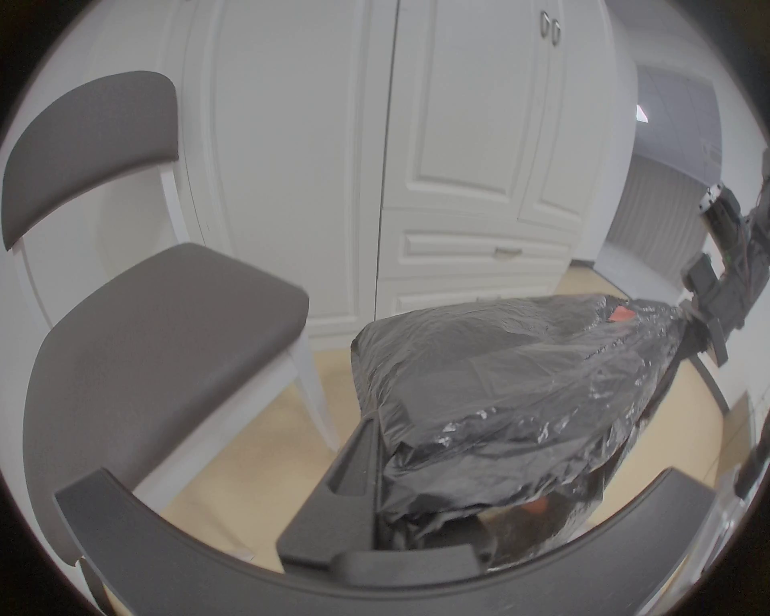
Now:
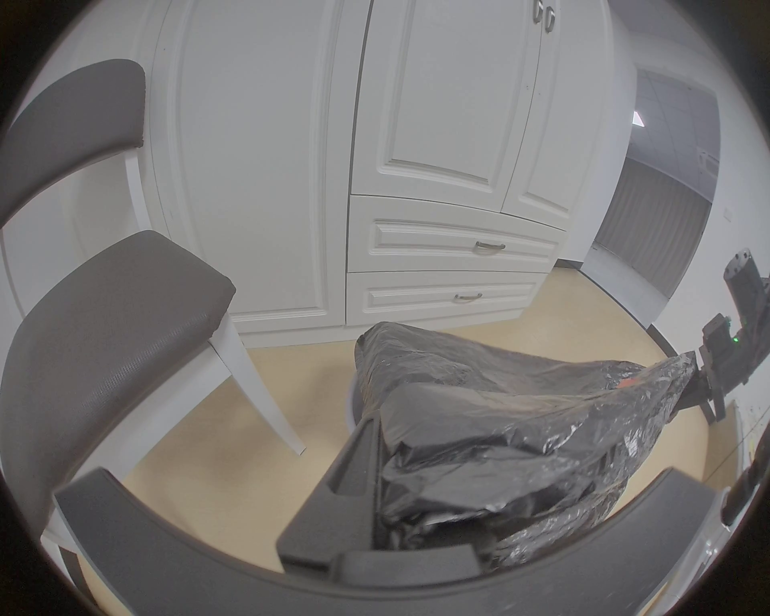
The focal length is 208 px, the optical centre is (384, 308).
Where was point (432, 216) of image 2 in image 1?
[456, 226]
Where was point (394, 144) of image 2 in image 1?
[421, 161]
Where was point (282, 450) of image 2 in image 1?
[318, 449]
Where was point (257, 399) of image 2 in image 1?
[314, 398]
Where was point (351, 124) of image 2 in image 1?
[382, 143]
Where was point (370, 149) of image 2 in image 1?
[400, 166]
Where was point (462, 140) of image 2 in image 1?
[481, 154]
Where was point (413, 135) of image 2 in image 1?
[438, 152]
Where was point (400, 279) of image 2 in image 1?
[426, 285]
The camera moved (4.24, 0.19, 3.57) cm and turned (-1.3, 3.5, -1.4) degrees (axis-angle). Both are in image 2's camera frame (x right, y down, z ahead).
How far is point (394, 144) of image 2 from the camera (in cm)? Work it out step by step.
In image 1: (421, 161)
Lens distortion: too large to triangulate
Depth ≈ 33.2 cm
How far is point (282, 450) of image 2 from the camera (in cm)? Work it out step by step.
In image 1: (318, 449)
Lens distortion: too large to triangulate
Depth ≈ 38.8 cm
